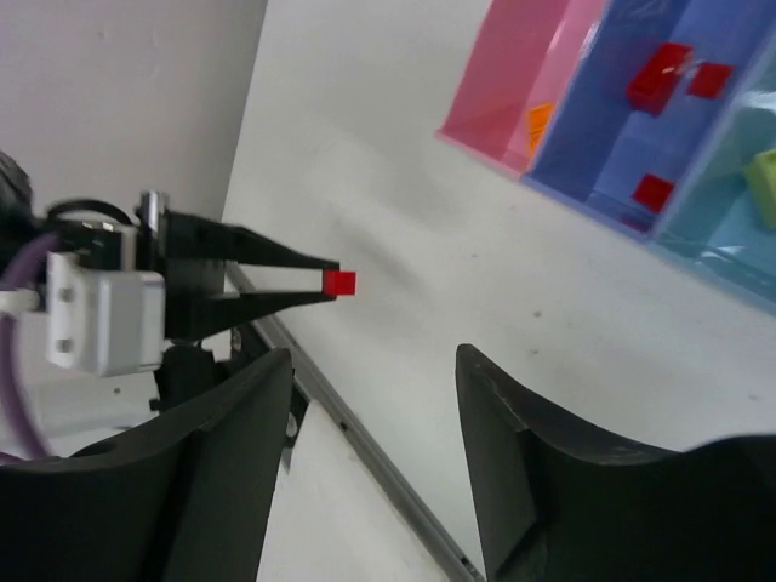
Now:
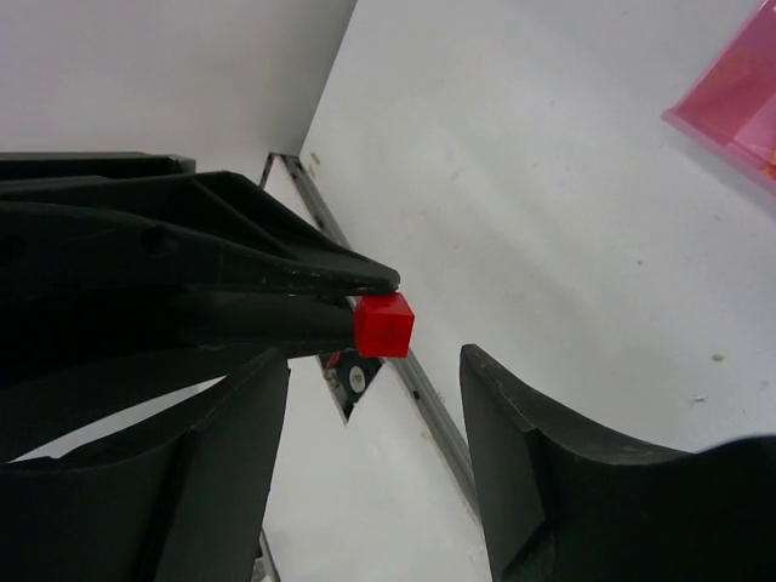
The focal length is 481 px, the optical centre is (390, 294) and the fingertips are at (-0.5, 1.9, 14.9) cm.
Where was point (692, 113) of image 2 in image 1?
[461, 133]
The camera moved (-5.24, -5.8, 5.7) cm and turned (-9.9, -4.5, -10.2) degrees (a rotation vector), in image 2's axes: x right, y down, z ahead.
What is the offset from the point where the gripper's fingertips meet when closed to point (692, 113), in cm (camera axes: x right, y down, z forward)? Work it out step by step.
In image 1: (461, 133)
Lens distortion: small
With the camera's turn undone = (461, 133) rotated by (9.9, 4.5, 10.2) degrees = (545, 51)
Parallax in x = 545 - 692 = -147 px
Pixels from centre = 545 - 390 = 155 px
Depth = (focal length * move right - pixels from centre * move ahead) / parallax = (481 * (-5.24) - 155 * 5.7) / (-147) = (-2520.44 - 883.5) / (-147) = -3403.94 / (-147) = 23.2 cm
Right of the camera: about 14.9 cm
Down from the camera: about -8.8 cm
From the fingertips = (right, down, depth) - fingertips = (14.9, -8.8, 23.2) - (-0.5, 1.9, 14.9) = (15.4, -10.7, 8.3) cm
Between the fingers? no
